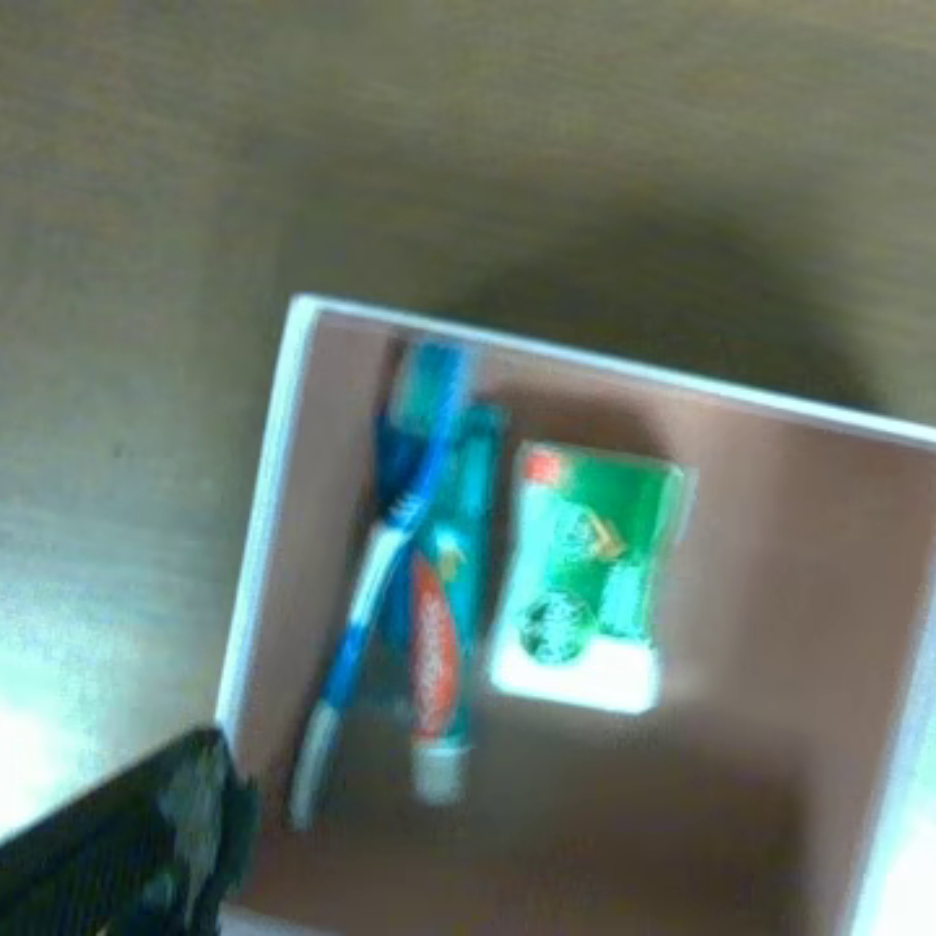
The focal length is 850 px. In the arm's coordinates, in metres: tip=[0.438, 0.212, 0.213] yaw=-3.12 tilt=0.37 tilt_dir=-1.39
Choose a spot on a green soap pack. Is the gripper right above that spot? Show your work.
Green soap pack: at (599, 497)
Where the gripper would land: (626, 535)
Offset right in the image ≈ -0.010 m
Offset up in the image ≈ 0.013 m
Image right, in the arm's axes = (cos(yaw), sin(yaw)) = (cos(-3.12), sin(-3.12)) = (-1.000, -0.022)
Image up, in the arm's axes = (-sin(yaw), cos(yaw)) = (0.022, -1.000)
Move = offset right * image right + offset up * image up = -0.010 * (-1.000, -0.022) + 0.013 * (0.022, -1.000) = (0.010, -0.013) m
New position = tip + move = (0.438, 0.212) + (0.010, -0.013) = (0.448, 0.199) m
Length of the move = sqrt(0.010^2 + (-0.013)^2) = 0.016 m
Lined up (within 0.02 m)? 0.016 < 0.02, so yes
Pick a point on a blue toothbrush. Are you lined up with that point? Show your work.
Blue toothbrush: at (435, 362)
Where the gripper would land: (626, 535)
Offset right in the image ≈ -0.069 m
Offset up in the image ≈ 0.059 m
Image right, in the arm's axes = (cos(yaw), sin(yaw)) = (cos(-3.12), sin(-3.12)) = (-1.000, -0.022)
Image up, in the arm's axes = (-sin(yaw), cos(yaw)) = (0.022, -1.000)
Move = offset right * image right + offset up * image up = -0.069 * (-1.000, -0.022) + 0.059 * (0.022, -1.000) = (0.070, -0.057) m
New position = tip + move = (0.438, 0.212) + (0.070, -0.057) = (0.508, 0.155) m
Length of the move = sqrt(0.070^2 + (-0.057)^2) = 0.090 m
Lined up (within 0.02 m)? 0.090 >= 0.02, so no
